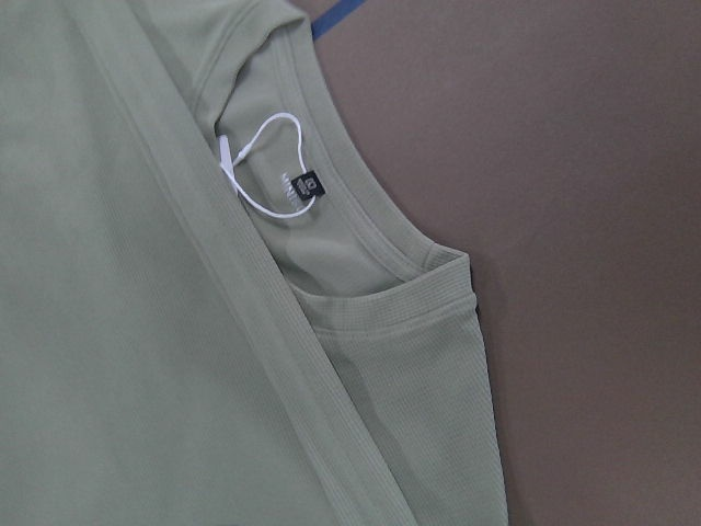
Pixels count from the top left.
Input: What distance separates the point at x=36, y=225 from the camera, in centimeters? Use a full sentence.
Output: The distance from the camera to the point at x=36, y=225 is 33.9 cm.
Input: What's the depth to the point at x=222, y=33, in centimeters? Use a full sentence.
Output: The point at x=222, y=33 sits 29.8 cm from the camera.
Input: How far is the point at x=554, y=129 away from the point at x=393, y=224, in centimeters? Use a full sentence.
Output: The point at x=393, y=224 lies at a distance from the point at x=554, y=129 of about 9.1 cm.
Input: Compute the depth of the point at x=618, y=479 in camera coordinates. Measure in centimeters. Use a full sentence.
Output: From the viewpoint of this photo, the point at x=618, y=479 is 23.2 cm away.
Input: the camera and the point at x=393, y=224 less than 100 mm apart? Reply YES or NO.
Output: NO
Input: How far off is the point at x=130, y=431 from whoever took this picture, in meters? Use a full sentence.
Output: The distance from the camera to the point at x=130, y=431 is 0.315 m.
